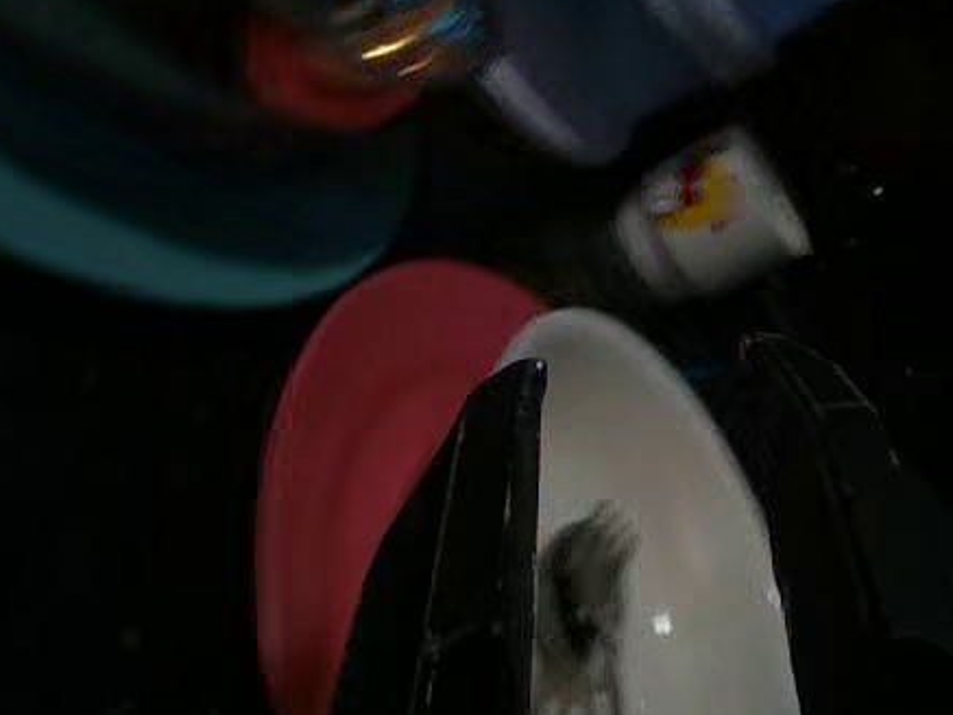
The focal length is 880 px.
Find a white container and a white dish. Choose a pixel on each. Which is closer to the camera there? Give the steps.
White container: pixel (709, 221), depth ≈ 46.6 cm
White dish: pixel (661, 439), depth ≈ 27.3 cm
Comparison: 27.3 < 46.6
Closer: white dish
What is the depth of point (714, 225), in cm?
46.6
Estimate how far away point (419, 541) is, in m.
0.077
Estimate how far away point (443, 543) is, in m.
0.077
